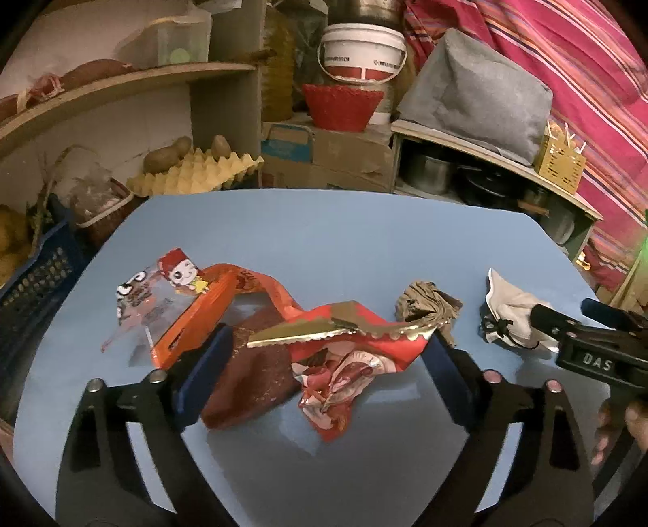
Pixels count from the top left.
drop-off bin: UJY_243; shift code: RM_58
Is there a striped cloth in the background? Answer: Yes, a striped pink cloth hangs in the background.
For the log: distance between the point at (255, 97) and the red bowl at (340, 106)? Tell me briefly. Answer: 22.0 cm or so.
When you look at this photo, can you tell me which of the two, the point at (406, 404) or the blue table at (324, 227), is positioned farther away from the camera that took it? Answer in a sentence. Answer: My answer is the blue table at (324, 227).
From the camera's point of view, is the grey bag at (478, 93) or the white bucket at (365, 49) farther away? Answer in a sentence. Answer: The white bucket is farther.
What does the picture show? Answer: A black gripper reaches over a blue table scattered with crumpled wrappers and a small white pouch, with cluttered shelves and a striped pink cloth behind.
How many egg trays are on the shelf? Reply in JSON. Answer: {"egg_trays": 1}
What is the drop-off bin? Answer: The drop-off bin is UJY_243.
